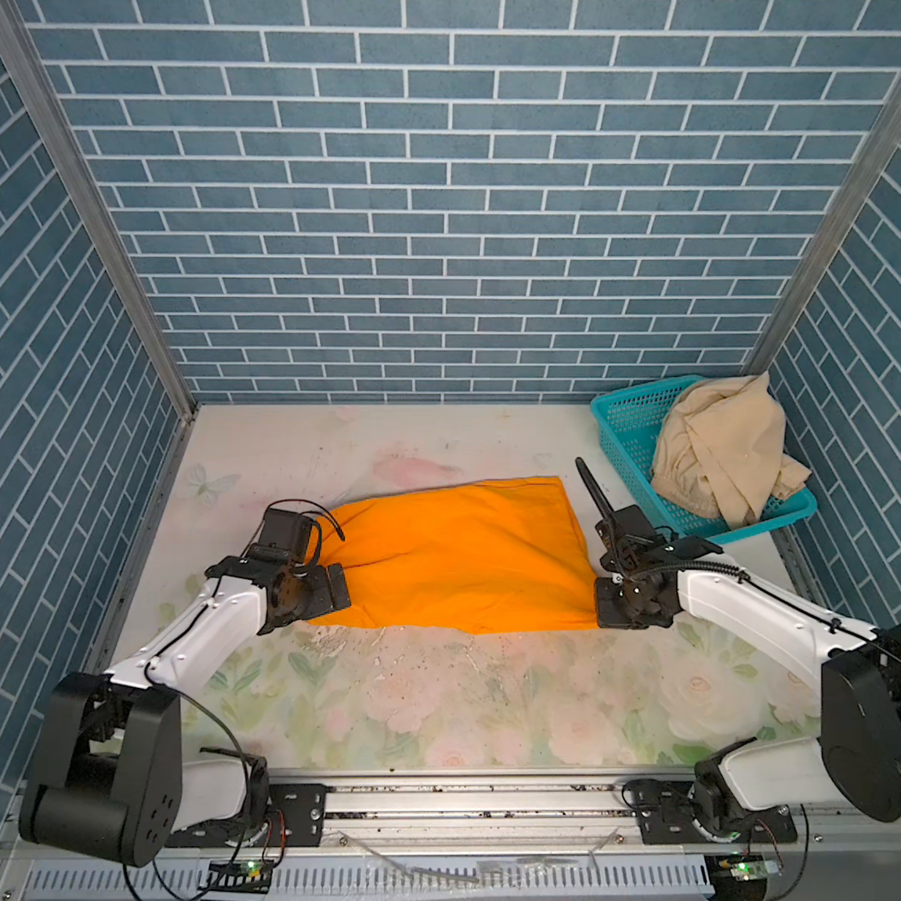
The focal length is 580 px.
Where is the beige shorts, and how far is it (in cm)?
(721, 445), 102.3 cm
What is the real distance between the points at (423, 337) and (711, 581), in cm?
74.1
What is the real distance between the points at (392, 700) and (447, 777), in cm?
13.1
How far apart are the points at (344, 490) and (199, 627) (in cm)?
58.2
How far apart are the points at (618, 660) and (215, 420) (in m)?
0.92
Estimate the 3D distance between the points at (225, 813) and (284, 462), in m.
0.66
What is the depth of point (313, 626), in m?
0.92
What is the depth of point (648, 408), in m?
1.16
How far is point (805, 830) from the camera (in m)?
0.70
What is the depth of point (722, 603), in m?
0.58
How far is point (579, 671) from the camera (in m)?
0.88
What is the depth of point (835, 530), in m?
0.97
